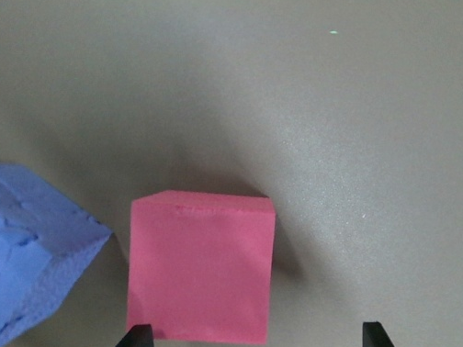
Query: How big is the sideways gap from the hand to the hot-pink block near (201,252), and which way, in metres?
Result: left 0.023 m
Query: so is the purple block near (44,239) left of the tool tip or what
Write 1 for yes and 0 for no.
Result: 1
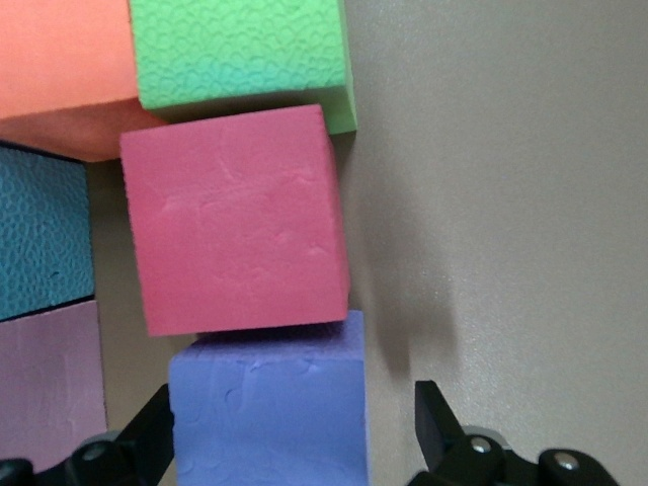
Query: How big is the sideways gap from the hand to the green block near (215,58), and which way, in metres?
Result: left 0.020 m
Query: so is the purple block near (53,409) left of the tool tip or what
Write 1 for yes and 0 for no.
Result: 1
